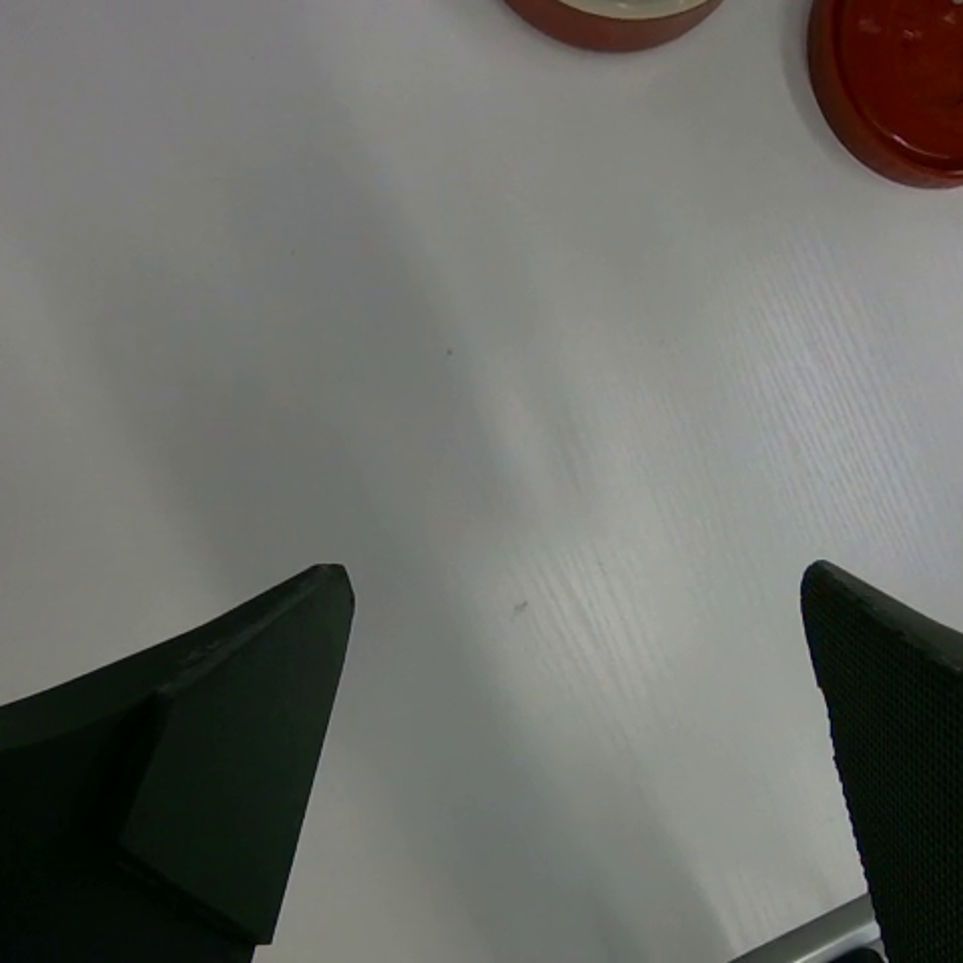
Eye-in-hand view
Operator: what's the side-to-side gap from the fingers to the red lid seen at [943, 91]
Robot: right: 15.3 centimetres
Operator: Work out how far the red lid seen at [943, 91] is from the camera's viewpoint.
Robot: 31.9 centimetres
